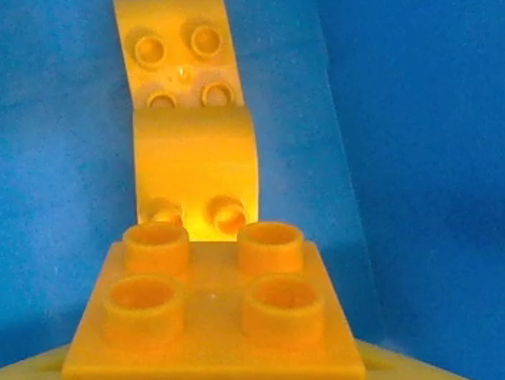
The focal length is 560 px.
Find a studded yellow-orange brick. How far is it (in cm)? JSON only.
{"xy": [216, 376], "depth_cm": 5.5}
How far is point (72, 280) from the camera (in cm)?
17.4
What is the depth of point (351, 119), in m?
0.17
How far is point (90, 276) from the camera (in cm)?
17.5
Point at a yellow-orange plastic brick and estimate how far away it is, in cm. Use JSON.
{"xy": [197, 159], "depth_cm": 14.3}
